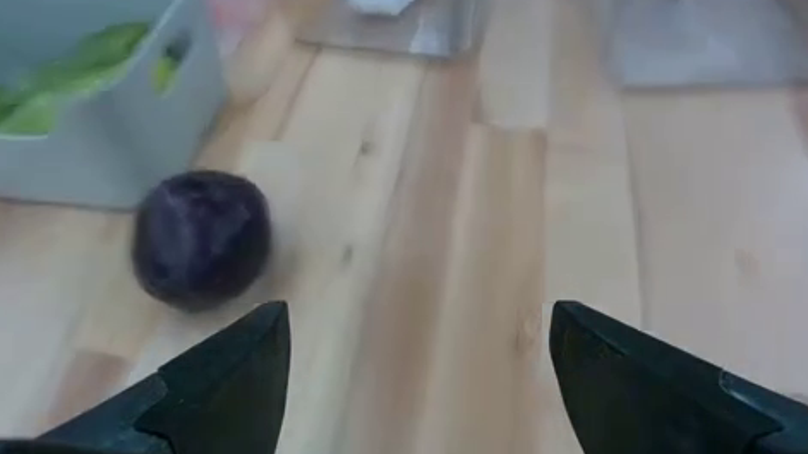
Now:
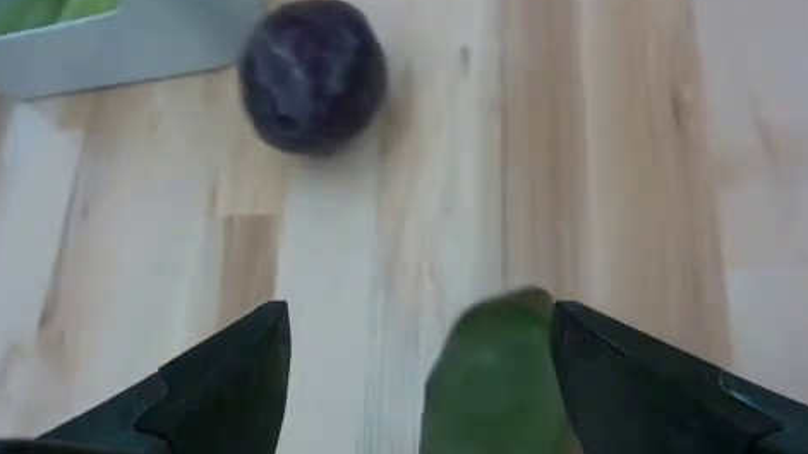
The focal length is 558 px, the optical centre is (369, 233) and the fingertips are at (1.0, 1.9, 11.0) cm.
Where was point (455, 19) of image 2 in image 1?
[347, 220]
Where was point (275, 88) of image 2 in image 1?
[162, 239]
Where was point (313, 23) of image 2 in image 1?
[213, 192]
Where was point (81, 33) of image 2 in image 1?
[4, 147]
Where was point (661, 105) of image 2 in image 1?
[506, 332]
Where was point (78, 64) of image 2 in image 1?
out of view
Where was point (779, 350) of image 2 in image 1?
out of view
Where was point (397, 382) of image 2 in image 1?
out of view
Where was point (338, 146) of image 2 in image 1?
[209, 306]
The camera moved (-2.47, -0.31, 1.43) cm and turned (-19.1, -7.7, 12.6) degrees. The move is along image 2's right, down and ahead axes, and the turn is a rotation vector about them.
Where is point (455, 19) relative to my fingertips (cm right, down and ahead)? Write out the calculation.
Same point in image 1: (347, 220)
Lens distortion: small
Corrected for the turn = (347, 220) rotated by (19.1, 7.7, -12.6) degrees = (399, 23)
Parallax in x = 399 - 455 = -56 px
Pixels from centre = 399 - 369 = 30 px
Depth = (focal length × move right - pixels from centre × move ahead) / parallax = (558 × (-2.47) - 30 × 1.43) / (-56) = (-1378.26 - 42.9) / (-56) = -1421.16 / (-56) = 25.4 cm
Right of the camera = (x - centre x) × depth / focal length = (455 - 369) × 25.4 / 558 = 3.9 cm
Down from the camera = (y - centre y) × depth / focal length = (19 - 233) × 25.4 / 558 = -9.7 cm
From the fingertips = (right, down, depth) - fingertips = (3.9, -9.7, 25.4) - (1.0, 1.9, 11.0) = (2.9, -11.6, 14.4) cm
Would closing now pinch that exact spot? no
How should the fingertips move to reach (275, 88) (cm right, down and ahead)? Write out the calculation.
Same point in image 1: (162, 239)
Lens distortion: small
Corrected for the turn = (162, 239) rotated by (19.1, 7.7, -12.6) degrees = (223, 90)
Parallax in x = 223 - 275 = -52 px
Pixels from centre = 223 - 369 = -146 px
Depth = (focal length × move right - pixels from centre × move ahead) / parallax = (558 × (-2.47) - (-146) × 1.43) / (-52) = (-1378.26 - (-208.78)) / (-52) = -1169.48 / (-52) = 22.5 cm
Right of the camera = (x - centre x) × depth / focal length = (275 - 369) × 22.5 / 558 = -3.8 cm
Down from the camera = (y - centre y) × depth / focal length = (88 - 233) × 22.5 / 558 = -5.8 cm
From the fingertips = (right, down, depth) - fingertips = (-3.8, -5.8, 22.5) - (1.0, 1.9, 11.0) = (-4.8, -7.7, 11.5) cm
Would closing now pinch that exact spot? no
